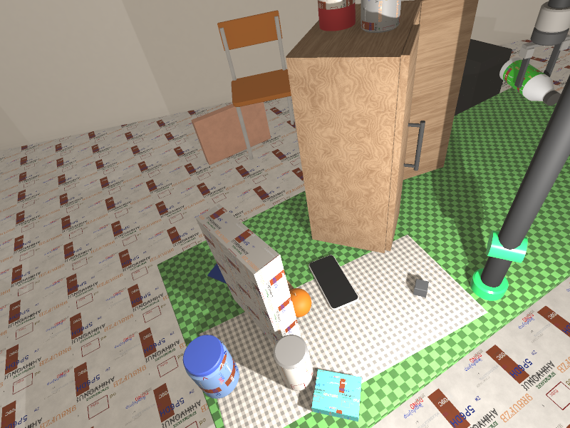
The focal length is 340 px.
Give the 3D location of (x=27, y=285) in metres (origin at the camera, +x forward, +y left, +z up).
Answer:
(2.018, 1.520, -0.423)

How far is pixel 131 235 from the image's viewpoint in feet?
7.204

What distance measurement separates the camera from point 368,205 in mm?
821

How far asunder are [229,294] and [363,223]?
397mm

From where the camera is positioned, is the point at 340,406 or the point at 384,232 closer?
the point at 340,406

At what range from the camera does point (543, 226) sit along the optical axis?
2.968ft

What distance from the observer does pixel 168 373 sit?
1510mm

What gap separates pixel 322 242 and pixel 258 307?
1.152 feet

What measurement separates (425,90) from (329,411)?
0.808 meters

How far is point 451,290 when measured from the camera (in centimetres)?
81.4

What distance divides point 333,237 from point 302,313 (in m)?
0.249

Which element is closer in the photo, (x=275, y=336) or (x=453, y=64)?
(x=275, y=336)

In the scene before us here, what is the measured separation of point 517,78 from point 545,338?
3.665 feet

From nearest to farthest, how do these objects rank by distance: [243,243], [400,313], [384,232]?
[243,243]
[400,313]
[384,232]

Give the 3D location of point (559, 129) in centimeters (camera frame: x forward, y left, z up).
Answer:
(47.8, -38.4, 11.8)

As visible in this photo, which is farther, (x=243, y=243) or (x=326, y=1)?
(x=326, y=1)

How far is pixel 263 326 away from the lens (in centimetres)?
76.7

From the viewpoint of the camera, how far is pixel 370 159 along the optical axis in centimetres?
72.7

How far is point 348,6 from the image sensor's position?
67.8 cm

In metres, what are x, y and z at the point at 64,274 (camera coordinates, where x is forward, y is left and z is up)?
(2.034, 1.312, -0.362)

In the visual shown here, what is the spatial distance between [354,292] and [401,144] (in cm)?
37.1

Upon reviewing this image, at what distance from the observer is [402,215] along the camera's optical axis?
1.009 meters

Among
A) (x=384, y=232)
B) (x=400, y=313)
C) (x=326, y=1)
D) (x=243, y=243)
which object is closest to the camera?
(x=243, y=243)
